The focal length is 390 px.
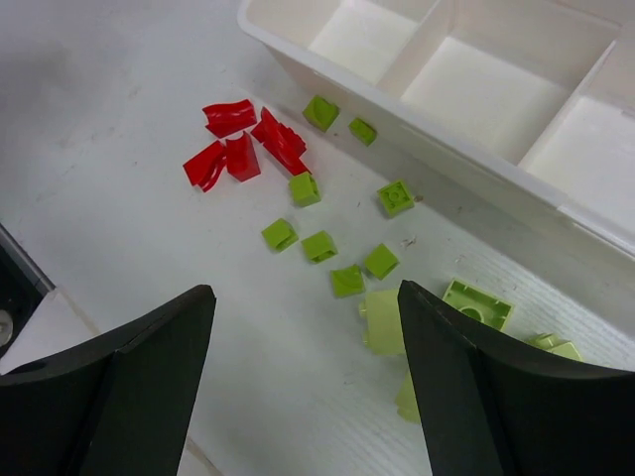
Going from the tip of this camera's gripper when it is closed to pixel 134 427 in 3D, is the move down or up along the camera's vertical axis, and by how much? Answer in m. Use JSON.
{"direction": "down", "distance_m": 0.022}

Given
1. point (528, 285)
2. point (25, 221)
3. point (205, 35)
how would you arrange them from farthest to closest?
point (25, 221)
point (205, 35)
point (528, 285)

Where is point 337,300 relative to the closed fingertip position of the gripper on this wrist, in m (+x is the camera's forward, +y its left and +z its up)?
(0.087, -0.016, -0.017)

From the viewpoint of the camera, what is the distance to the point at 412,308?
12.9 centimetres

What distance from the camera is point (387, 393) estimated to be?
0.714ft

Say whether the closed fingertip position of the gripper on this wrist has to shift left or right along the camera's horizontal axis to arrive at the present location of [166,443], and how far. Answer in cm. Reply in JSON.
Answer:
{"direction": "left", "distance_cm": 3.5}

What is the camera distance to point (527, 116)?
21.9cm

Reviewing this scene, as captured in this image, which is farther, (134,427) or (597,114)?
(597,114)

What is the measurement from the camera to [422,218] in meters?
0.23

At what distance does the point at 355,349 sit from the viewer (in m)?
0.23

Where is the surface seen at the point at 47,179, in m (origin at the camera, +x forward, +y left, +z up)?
(0.333, 0.234, 0.052)

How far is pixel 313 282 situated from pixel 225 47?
197 mm

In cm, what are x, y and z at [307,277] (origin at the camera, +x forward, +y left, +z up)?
(24.5, 0.8, -2.3)

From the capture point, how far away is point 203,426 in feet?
0.81

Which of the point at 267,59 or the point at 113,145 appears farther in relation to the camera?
the point at 113,145

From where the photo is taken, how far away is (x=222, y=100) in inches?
11.50

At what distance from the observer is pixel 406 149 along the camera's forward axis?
0.23 metres

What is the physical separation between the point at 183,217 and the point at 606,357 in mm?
267

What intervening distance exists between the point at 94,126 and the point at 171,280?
6.29 inches

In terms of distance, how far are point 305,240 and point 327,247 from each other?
1.5 centimetres

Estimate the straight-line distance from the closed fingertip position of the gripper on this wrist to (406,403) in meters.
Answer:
0.09

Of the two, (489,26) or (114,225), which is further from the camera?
(114,225)

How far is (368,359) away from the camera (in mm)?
224

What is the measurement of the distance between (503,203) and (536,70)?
0.09 meters

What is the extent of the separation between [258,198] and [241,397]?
0.420ft

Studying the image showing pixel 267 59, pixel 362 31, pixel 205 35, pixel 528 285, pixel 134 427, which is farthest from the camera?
pixel 205 35

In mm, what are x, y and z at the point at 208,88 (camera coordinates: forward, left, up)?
(298, 85, 116)
